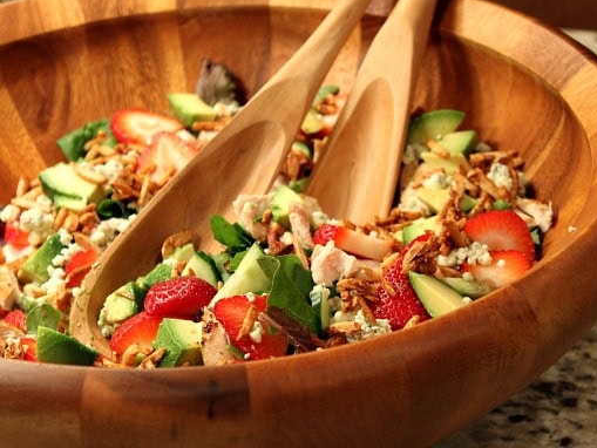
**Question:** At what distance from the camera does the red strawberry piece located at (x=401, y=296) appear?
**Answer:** Maybe 60.8 centimeters.

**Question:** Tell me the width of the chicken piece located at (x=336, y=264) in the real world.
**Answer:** It's about 1.8 centimeters across.

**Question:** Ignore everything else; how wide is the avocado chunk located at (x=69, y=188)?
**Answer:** About 1.7 centimeters.

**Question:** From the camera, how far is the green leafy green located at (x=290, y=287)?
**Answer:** 59.5 centimeters.

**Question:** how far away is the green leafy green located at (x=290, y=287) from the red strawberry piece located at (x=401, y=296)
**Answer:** Around 4.7 centimeters.

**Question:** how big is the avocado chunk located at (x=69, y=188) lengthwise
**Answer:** My estimate is 3.2 centimeters.

